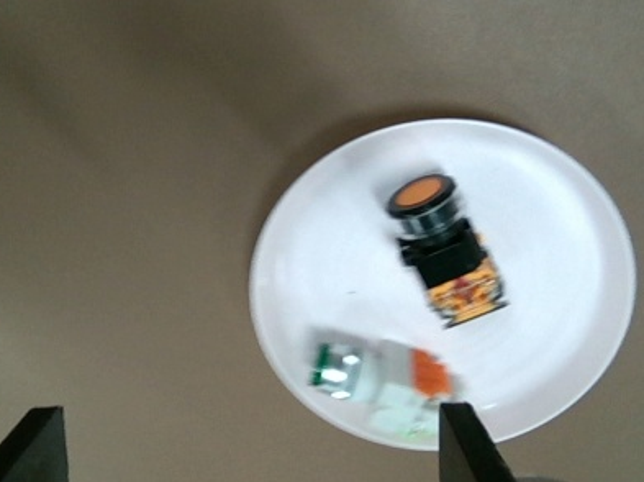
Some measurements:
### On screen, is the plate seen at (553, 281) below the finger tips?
no

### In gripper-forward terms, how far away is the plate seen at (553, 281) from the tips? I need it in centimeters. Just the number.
14.9

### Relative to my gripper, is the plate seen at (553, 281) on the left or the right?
right

